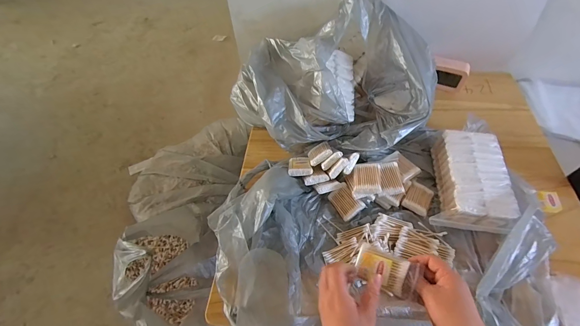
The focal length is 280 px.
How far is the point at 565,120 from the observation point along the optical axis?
0.834 metres

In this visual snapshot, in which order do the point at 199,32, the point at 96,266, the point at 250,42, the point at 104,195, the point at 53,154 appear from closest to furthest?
the point at 250,42 → the point at 96,266 → the point at 104,195 → the point at 53,154 → the point at 199,32

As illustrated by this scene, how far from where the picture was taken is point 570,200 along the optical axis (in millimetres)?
636

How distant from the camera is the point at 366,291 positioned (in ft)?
1.291

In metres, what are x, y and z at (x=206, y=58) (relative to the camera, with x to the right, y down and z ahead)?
(-0.555, -0.694, 1.858)

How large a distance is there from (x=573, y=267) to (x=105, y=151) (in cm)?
172.3

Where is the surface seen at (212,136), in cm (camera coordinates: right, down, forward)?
(-34.4, -11.6, 124.1)

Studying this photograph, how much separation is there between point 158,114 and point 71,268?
0.833m

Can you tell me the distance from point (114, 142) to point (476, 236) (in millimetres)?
1561

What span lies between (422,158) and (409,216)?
0.523 ft

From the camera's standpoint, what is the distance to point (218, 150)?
1211mm

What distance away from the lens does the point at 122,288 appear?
76.9 cm

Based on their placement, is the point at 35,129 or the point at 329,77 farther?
the point at 35,129

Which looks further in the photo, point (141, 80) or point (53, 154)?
point (141, 80)

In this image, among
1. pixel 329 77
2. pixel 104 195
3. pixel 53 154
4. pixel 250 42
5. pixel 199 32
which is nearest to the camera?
pixel 329 77

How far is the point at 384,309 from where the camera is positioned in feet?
1.683

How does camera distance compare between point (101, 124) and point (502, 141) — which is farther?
point (101, 124)

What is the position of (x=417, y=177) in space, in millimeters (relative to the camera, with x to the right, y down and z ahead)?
(294, 34, 650)

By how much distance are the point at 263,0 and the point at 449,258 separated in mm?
791

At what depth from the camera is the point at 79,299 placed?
1003 millimetres

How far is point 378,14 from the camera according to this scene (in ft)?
2.311

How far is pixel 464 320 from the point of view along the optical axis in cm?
35.9

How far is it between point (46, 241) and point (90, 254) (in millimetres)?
199
